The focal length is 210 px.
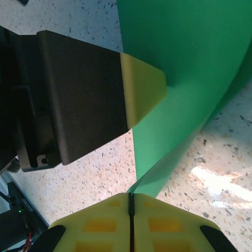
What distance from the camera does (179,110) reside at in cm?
12.9

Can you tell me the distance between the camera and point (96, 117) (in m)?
0.092

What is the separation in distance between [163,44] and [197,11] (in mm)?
26

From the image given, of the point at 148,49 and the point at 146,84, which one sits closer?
the point at 146,84

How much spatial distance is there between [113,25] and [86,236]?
14.8 centimetres

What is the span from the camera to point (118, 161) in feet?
0.599

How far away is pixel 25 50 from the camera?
0.087m

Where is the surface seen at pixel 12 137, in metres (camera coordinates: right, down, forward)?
(-0.054, 0.005, 0.097)

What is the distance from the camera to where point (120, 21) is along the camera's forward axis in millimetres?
152

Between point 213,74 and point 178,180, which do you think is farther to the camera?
point 178,180

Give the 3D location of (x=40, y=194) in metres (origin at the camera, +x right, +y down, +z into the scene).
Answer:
(-0.144, 0.114, 0.344)

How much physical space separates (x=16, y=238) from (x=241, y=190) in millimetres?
395

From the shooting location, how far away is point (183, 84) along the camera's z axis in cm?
12.4

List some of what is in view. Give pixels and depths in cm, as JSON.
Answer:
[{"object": "sheet", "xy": [196, 63], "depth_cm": 11.6}, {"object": "counter", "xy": [233, 183], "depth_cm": 11.4}]

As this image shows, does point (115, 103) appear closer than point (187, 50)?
Yes

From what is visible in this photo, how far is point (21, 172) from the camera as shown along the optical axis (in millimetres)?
400

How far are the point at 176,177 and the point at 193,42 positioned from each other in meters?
0.087

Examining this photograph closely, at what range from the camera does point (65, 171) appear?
0.261 meters
